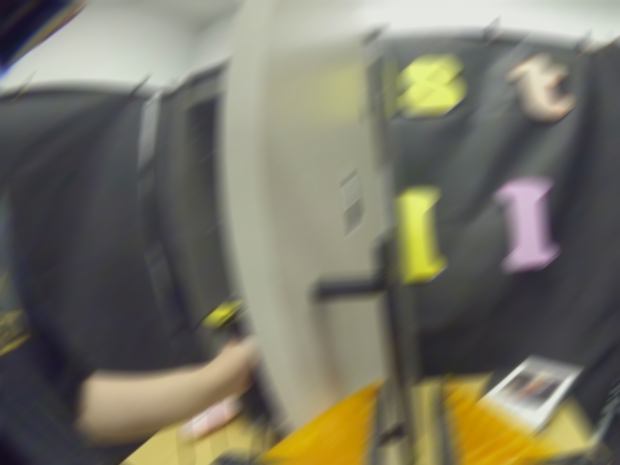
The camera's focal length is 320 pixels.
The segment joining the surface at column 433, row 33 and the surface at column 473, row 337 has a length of 50.6 in.
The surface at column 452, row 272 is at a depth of 32.6 in.
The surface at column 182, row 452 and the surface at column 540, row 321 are 44.0 in apart.
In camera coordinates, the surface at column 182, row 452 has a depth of 21.5 in.
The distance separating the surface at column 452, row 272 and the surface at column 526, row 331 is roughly 12.9 in.
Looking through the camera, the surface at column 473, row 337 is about 31.2 in away.
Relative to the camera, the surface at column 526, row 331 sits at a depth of 29.0 in.
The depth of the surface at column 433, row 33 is 36.4 in.
